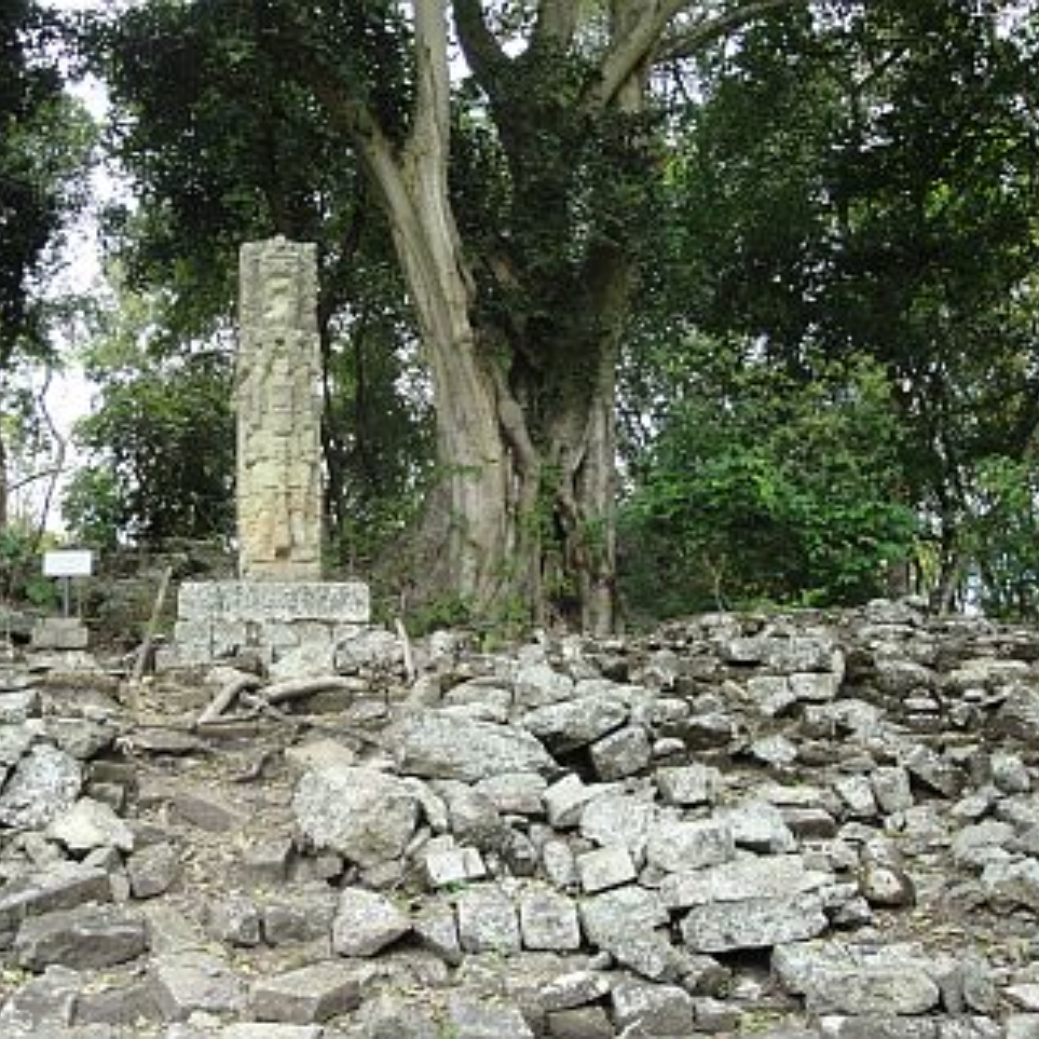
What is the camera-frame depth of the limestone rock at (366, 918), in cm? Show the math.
Edge pixels: (331, 922), (412, 922)
Real span across the line of sight ≈ 28.9 cm
Span in the image = 412 - 331 = 81 px
Focal length ≈ 1260 px
Distance = focal length × real span / span in the image = 1260 × 28.9 / 81 = 449.6 cm
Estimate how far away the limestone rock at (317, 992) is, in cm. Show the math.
Edge pixels: (248, 1005), (370, 979)
Real span across the line of sight ≈ 41.0 cm
Span in the image = √((370 - 248)² + (1005 - 979)²) = 125 px
Distance = focal length × real span / span in the image = 1260 × 41.0 / 125 = 413.3 cm
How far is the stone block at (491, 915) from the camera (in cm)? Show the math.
Edge pixels: (488, 884), (488, 952)
Real span across the line of sight ≈ 24.5 cm
Span in the image = 952 - 884 = 68 px
Distance = focal length × real span / span in the image = 1260 × 24.5 / 68 = 454.0 cm
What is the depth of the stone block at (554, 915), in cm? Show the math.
Edge pixels: (548, 888), (548, 950)
Real span across the line of sight ≈ 22.7 cm
Span in the image = 950 - 888 = 62 px
Distance = focal length × real span / span in the image = 1260 × 22.7 / 62 = 461.3 cm
